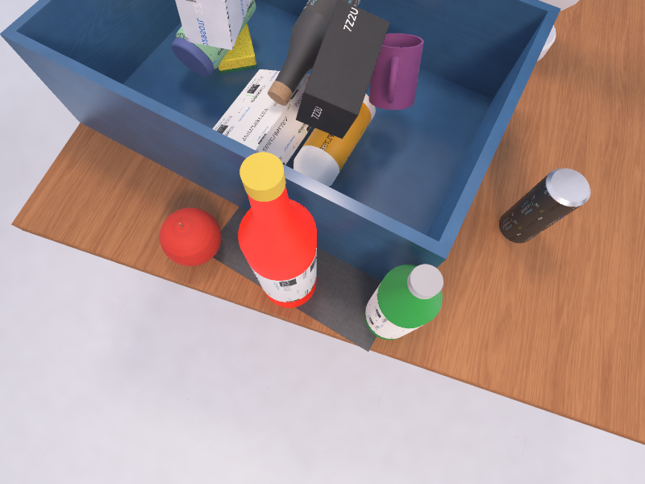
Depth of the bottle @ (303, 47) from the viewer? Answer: It's about 50.0 cm away.
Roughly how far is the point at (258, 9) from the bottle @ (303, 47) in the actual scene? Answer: 30.6 cm
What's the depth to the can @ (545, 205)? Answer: Maybe 46.6 cm.
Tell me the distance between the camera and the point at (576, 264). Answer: I'd say 55.9 cm.
